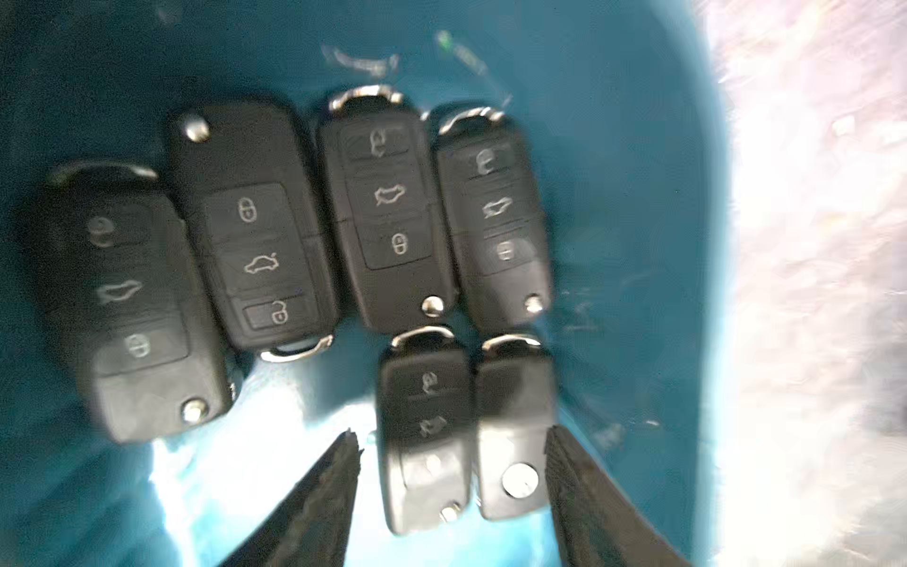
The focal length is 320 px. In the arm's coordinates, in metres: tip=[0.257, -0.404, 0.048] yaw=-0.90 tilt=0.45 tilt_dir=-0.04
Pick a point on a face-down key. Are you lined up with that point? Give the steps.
Face-down key: pixel (515, 426)
Going straight down, the gripper lands at: (446, 437)
Gap right in the picture ~ 0.023 m
Gap up in the picture ~ 0.001 m
Picture right, in the arm's axes = (cos(yaw), sin(yaw)) = (cos(-0.90), sin(-0.90)) = (0.622, -0.783)
Picture up, in the arm's axes = (-sin(yaw), cos(yaw)) = (0.783, 0.622)
Move = gap right * picture right + gap up * picture up = 0.023 * (0.622, -0.783) + 0.001 * (0.783, 0.622) = (0.015, -0.017) m
New position = tip + move = (0.257, -0.404) + (0.015, -0.017) = (0.272, -0.421) m
Length of the move = sqrt(0.015**2 + (-0.017)**2) = 0.023 m
Lined up (within 0.02 m)? 0.023 >= 0.02, so no
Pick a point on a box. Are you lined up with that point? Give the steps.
Box: pixel (638, 197)
Going straight down, the gripper lands at: (446, 437)
Gap right in the picture ~ 0.042 m
Gap up in the picture ~ 0.069 m
Picture right, in the arm's axes = (cos(yaw), sin(yaw)) = (cos(-0.90), sin(-0.90)) = (0.622, -0.783)
Picture up, in the arm's axes = (-sin(yaw), cos(yaw)) = (0.783, 0.622)
Move = gap right * picture right + gap up * picture up = 0.042 * (0.622, -0.783) + 0.069 * (0.783, 0.622) = (0.080, 0.010) m
New position = tip + move = (0.257, -0.404) + (0.080, 0.010) = (0.337, -0.394) m
Length of the move = sqrt(0.080**2 + 0.010**2) = 0.081 m
Lined up (within 0.02 m)? 0.081 >= 0.02, so no
